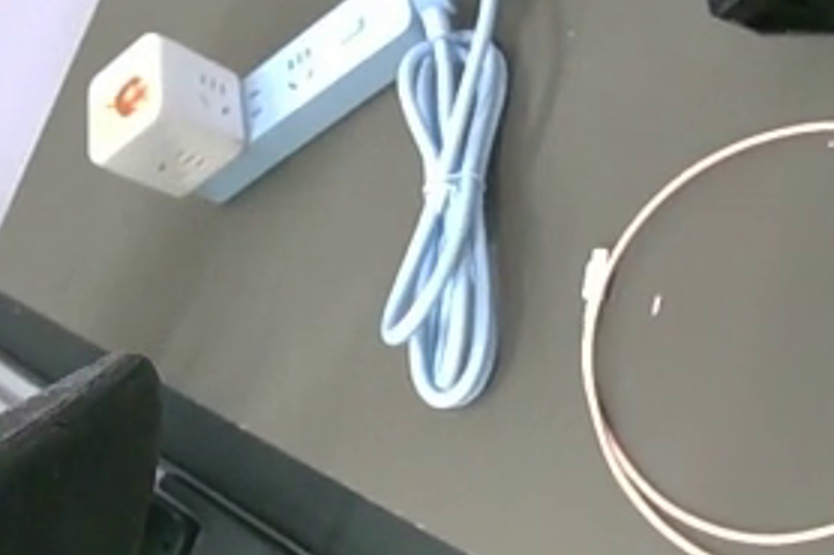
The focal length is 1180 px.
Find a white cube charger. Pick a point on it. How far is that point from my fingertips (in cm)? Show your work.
Where the fingertips would meet: at (510, 373), depth ≈ 14.9 cm
White cube charger: at (163, 106), depth ≈ 56.7 cm
Ahead = object depth - fingertip depth = 56.7 - 14.9 = 41.8 cm
Right of the fingertips ≈ -17.8 cm
Down from the fingertips ≈ -7.2 cm
Distance = √(ahead² + right² + down²) = √(41.8² + (-17.8)² + (-7.2)²) = 46.0 cm
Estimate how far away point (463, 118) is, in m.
0.510
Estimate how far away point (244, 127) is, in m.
0.608
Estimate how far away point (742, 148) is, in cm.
45.3
